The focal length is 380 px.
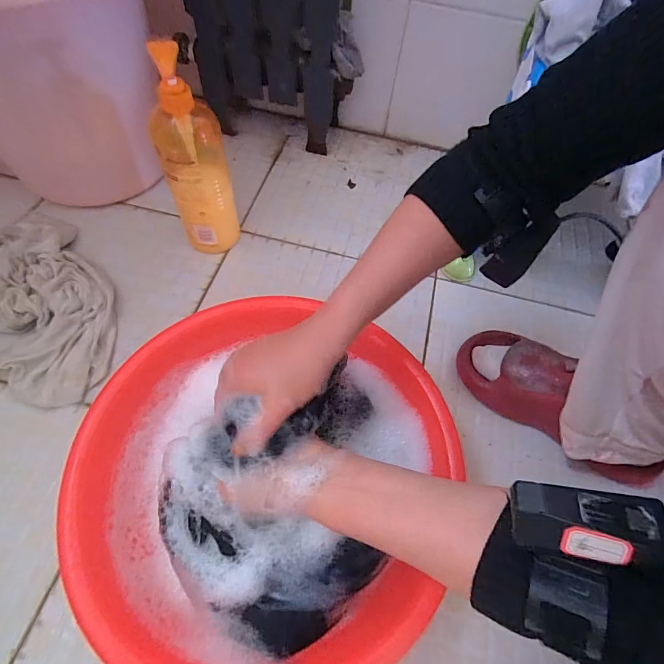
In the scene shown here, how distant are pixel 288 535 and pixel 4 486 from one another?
1.065ft

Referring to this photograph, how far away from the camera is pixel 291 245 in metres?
0.607

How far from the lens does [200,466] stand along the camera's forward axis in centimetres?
30.9

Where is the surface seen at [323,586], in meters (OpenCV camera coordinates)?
(-0.007, 0.201, 0.303)

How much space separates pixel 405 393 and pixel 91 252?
0.503 m

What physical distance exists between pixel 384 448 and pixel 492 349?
23.2 centimetres

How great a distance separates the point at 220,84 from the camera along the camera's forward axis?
0.697m

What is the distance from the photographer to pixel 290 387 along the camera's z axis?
0.289m

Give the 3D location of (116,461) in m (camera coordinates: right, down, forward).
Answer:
(-0.202, 0.121, 0.359)

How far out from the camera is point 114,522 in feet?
1.109

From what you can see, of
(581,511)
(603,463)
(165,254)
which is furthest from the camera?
(165,254)

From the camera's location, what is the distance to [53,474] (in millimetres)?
419

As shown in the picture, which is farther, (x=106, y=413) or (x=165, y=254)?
(x=165, y=254)

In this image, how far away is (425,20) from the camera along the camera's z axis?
0.579 meters

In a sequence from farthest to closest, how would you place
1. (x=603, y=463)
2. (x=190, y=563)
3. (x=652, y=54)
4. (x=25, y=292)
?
(x=25, y=292), (x=603, y=463), (x=190, y=563), (x=652, y=54)

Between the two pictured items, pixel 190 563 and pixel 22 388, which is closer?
pixel 190 563

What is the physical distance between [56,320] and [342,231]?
0.423 metres

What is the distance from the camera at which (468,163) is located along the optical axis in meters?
0.297

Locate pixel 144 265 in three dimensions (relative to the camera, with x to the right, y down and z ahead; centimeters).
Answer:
(-27.7, -9.8, 56.6)

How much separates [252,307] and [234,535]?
0.222 metres

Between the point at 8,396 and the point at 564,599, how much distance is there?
571mm

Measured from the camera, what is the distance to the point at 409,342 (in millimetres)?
547

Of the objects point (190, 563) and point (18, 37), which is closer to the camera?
point (190, 563)
